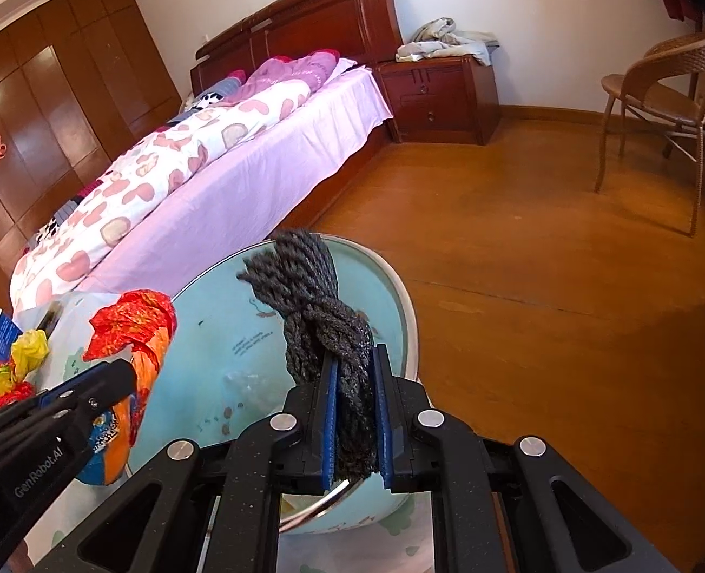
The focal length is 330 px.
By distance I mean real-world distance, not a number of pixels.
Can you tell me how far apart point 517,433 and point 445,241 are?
2.248ft

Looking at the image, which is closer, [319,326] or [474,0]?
[319,326]

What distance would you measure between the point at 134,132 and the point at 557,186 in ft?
12.106

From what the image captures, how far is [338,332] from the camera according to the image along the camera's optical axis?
0.379 ft

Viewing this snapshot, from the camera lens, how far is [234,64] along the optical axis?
6.676 feet

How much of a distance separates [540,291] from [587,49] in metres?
1.408

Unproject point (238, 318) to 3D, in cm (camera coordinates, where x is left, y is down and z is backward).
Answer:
(10.7, 3.0, -30.0)

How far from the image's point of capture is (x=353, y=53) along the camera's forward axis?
1.523 meters

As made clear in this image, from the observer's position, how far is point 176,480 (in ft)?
0.178

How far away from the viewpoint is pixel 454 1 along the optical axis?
123.3 cm

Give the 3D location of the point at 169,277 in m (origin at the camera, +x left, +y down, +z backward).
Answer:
(0.569, -0.023, -0.932)

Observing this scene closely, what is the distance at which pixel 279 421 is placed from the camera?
3.02 inches

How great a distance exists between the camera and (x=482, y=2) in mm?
1163

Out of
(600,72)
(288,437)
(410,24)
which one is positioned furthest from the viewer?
(410,24)

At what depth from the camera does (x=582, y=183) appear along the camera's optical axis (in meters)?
1.062

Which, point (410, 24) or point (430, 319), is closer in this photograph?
point (430, 319)

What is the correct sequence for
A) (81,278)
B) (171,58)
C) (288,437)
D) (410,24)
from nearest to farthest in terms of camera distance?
(288,437) → (81,278) → (410,24) → (171,58)

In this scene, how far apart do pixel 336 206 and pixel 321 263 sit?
4.575 feet

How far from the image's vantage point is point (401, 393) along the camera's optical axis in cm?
9.1

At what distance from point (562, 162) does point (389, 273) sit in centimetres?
145.8

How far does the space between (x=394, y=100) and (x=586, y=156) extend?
40.16 inches

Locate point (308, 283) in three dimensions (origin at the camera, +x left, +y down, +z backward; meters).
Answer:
(0.017, -0.001, -0.125)

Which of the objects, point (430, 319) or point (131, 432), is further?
point (430, 319)
